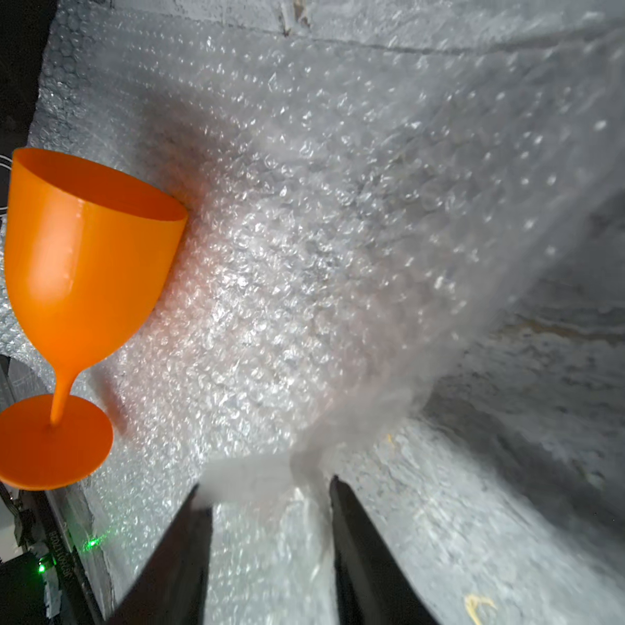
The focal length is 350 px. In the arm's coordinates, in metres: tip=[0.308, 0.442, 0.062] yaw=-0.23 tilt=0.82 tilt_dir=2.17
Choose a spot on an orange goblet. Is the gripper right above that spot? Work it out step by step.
Orange goblet: at (96, 228)
Going straight down, the gripper lands at: (359, 456)
Error right in the picture ≈ -0.093 m
Error up in the picture ≈ 0.085 m
Picture right, in the arm's axes = (cos(yaw), sin(yaw)) = (cos(-0.23), sin(-0.23)) = (0.974, -0.228)
Picture up, in the arm's axes = (-sin(yaw), cos(yaw)) = (0.228, 0.974)
Move = error right × picture right + error up × picture up = -0.093 × (0.974, -0.228) + 0.085 × (0.228, 0.974) = (-0.071, 0.104) m
New position = tip + move = (0.308, 0.442) + (-0.071, 0.104) = (0.237, 0.546) m
Distance to move = √((-0.071)² + 0.104²) = 0.126 m
Lined up (within 0.02 m)? 0.126 ≥ 0.02, so no
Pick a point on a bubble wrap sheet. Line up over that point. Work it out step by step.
Bubble wrap sheet: at (388, 150)
Going straight down, the gripper lands at: (359, 456)
Error right in the picture ≈ 0.016 m
Error up in the picture ≈ 0.104 m
Picture right, in the arm's axes = (cos(yaw), sin(yaw)) = (cos(-0.23), sin(-0.23)) = (0.974, -0.228)
Picture up, in the arm's axes = (-sin(yaw), cos(yaw)) = (0.228, 0.974)
Move = error right × picture right + error up × picture up = 0.016 × (0.974, -0.228) + 0.104 × (0.228, 0.974) = (0.039, 0.098) m
New position = tip + move = (0.308, 0.442) + (0.039, 0.098) = (0.347, 0.540) m
Distance to move = √(0.039² + 0.098²) = 0.105 m
Lined up before moving (within 0.02 m)? 0.105 ≥ 0.02, so no
